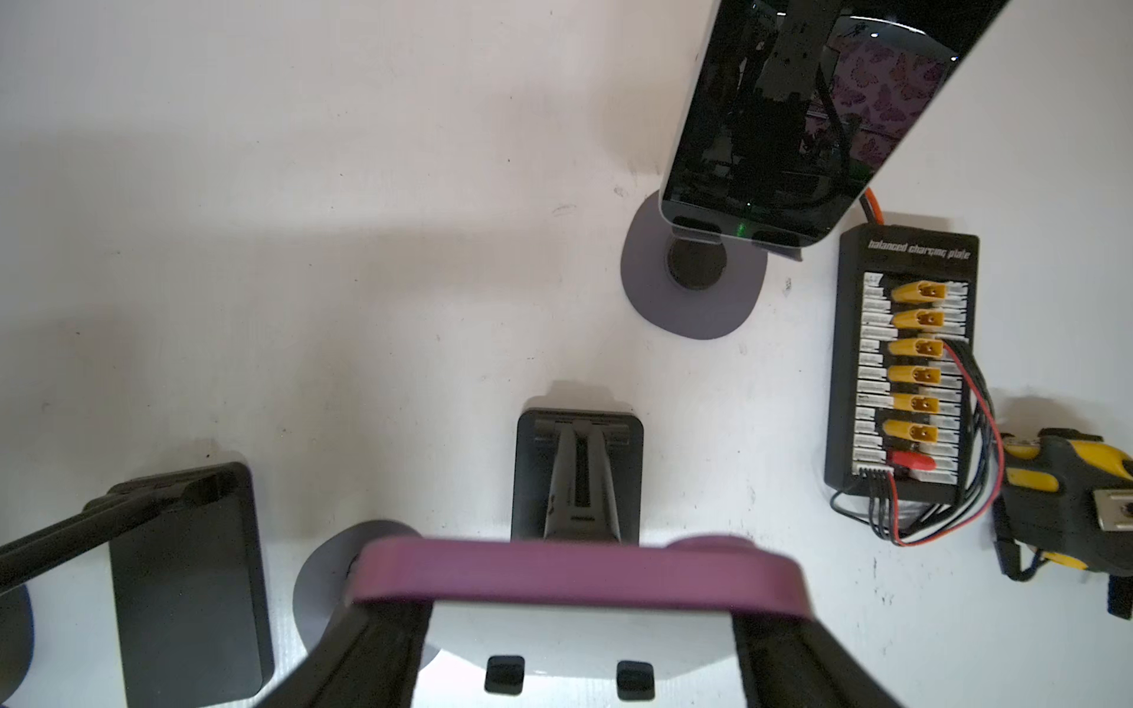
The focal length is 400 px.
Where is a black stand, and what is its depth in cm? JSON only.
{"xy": [690, 274], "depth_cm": 22.4}
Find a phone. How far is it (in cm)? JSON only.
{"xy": [820, 79], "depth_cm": 11.7}
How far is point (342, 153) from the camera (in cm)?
22.8
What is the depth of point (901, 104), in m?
0.120
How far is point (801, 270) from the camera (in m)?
0.233
